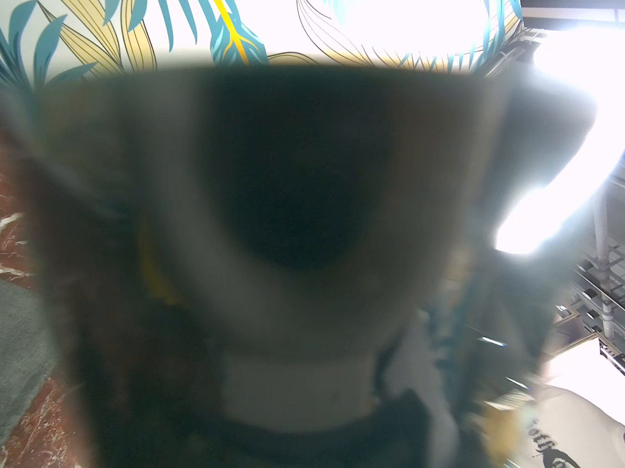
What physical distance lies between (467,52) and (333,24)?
14.98 inches

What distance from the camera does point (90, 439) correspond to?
5.9 cm

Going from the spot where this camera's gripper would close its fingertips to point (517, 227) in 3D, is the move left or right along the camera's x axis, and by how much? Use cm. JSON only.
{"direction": "right", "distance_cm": 5.6}

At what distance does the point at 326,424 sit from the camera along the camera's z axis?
65mm

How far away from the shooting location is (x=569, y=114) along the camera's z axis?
66 mm

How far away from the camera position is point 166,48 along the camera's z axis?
513 mm

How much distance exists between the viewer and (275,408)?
62 mm

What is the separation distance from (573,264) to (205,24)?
0.651 metres

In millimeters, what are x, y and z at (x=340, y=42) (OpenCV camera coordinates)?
(60, -406, 599)

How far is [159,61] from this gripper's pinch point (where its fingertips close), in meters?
0.654

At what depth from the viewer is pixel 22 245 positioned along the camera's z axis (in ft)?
1.253

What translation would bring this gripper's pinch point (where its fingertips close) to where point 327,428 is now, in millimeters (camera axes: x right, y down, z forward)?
(11, -5, -30)

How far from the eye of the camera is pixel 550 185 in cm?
6.8

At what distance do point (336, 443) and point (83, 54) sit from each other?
2.378ft

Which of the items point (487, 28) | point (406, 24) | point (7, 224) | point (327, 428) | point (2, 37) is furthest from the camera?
point (487, 28)

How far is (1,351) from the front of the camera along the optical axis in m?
0.300

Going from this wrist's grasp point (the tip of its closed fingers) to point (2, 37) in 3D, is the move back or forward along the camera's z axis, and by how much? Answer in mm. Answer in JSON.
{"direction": "forward", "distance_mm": 341}

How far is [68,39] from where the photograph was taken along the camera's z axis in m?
0.463

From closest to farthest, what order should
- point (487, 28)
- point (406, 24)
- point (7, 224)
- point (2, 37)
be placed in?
point (7, 224) → point (2, 37) → point (406, 24) → point (487, 28)

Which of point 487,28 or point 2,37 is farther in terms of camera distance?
point 487,28

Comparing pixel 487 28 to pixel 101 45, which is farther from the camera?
pixel 487 28

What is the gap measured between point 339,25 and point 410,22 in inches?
6.83

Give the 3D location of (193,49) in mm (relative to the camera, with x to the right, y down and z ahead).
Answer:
(-248, -360, 526)

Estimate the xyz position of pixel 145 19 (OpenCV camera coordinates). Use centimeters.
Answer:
(-32.2, -38.6, 47.8)

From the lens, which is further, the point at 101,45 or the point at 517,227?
the point at 101,45

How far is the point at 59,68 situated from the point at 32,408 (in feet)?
1.853

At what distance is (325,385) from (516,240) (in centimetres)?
5.7
